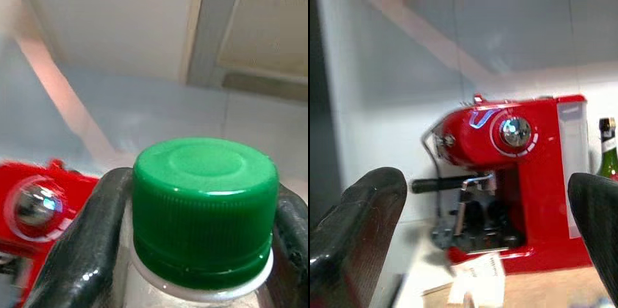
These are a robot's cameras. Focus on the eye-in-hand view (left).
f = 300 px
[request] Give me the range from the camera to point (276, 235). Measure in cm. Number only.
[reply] 6.6
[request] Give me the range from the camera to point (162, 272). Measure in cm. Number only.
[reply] 6.1
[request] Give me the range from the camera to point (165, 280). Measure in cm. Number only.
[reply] 6.1
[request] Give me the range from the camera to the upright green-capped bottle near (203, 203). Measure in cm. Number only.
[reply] 5.4
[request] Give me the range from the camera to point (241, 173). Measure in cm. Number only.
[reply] 6.0
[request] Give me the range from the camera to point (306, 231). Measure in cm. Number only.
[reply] 6.2
